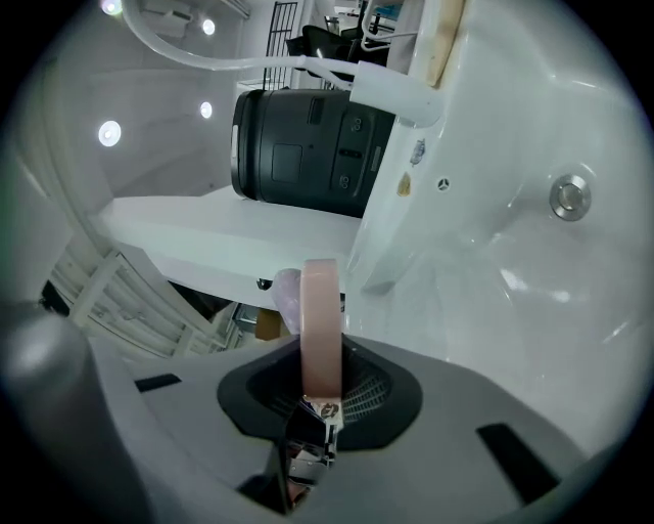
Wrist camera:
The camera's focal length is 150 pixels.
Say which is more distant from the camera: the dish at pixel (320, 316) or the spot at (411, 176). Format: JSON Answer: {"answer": "spot at (411, 176)"}
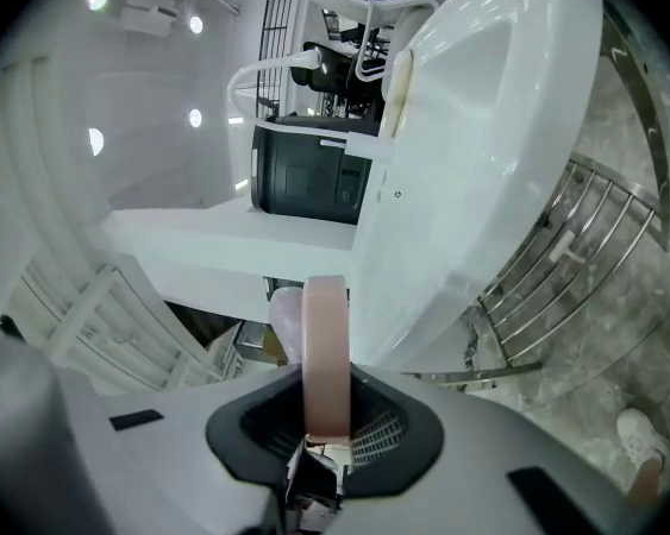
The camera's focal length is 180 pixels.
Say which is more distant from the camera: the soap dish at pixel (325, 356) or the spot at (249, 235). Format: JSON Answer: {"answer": "spot at (249, 235)"}
